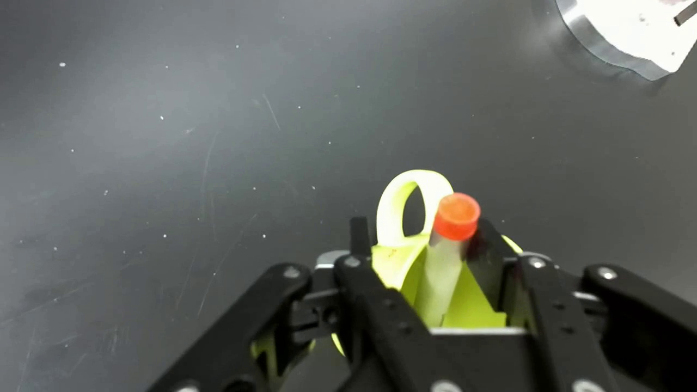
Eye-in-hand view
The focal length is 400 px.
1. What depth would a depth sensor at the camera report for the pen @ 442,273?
17.6cm
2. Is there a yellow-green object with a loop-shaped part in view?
Yes, a yellow-green object with a loop-shaped part is in view.
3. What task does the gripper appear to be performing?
The gripper appears to be handling a slender, pale object with an orange-red end at a yellow-green item.
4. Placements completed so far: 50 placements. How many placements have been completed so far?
A total of 50 placements have been completed so far.
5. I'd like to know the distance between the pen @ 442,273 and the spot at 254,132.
15.4cm
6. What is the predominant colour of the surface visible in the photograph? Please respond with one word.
Black
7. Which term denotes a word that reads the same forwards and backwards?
A palindrome
